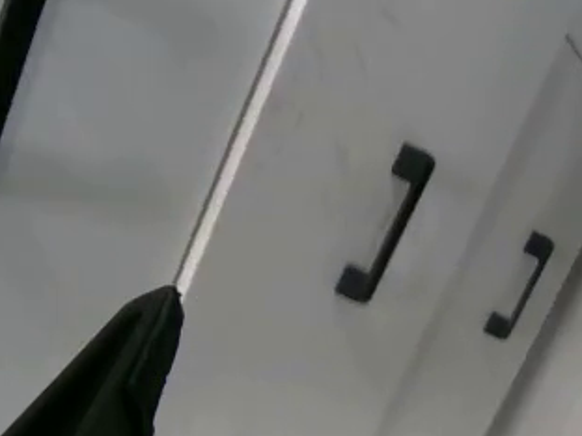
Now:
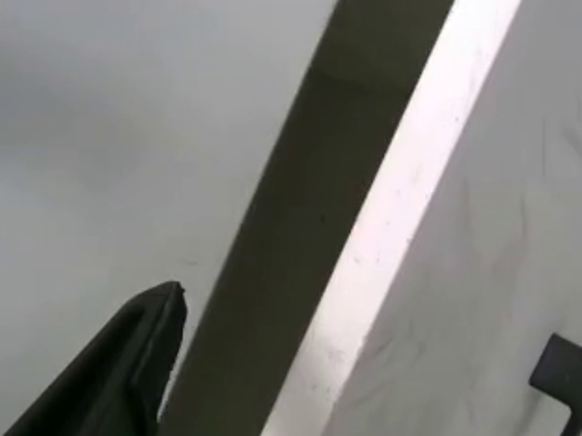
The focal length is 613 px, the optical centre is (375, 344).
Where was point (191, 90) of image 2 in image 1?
out of view
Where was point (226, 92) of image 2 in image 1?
out of view
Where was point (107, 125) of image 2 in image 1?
out of view
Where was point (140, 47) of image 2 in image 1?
out of view
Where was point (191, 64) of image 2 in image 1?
out of view
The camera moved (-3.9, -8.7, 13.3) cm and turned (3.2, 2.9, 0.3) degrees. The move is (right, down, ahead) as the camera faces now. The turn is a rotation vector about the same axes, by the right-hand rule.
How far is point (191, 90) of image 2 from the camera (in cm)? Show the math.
Same point in image 1: out of view, so can't triangulate
Depth ≈ 13.6 cm
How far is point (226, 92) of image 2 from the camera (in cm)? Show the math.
Same point in image 1: out of view, so can't triangulate
Depth ≈ 14.3 cm
